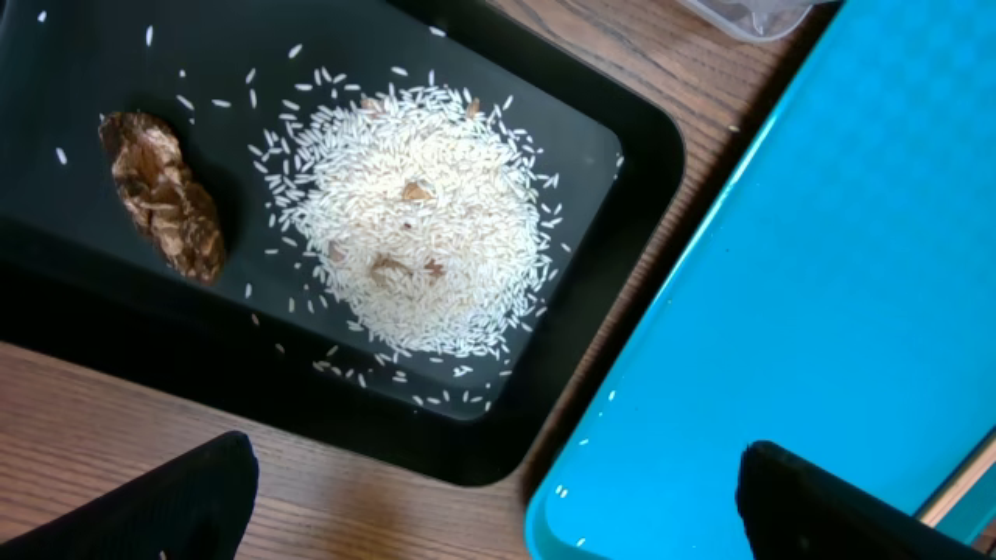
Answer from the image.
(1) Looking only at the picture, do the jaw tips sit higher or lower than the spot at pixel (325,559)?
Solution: higher
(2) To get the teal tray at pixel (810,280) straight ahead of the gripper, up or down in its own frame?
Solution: down
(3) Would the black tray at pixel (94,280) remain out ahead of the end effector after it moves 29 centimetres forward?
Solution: no
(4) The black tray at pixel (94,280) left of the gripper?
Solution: yes
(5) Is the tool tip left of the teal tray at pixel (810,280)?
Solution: yes
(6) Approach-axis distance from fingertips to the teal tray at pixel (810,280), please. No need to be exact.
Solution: 18 centimetres
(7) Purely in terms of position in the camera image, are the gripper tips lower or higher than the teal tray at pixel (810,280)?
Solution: lower
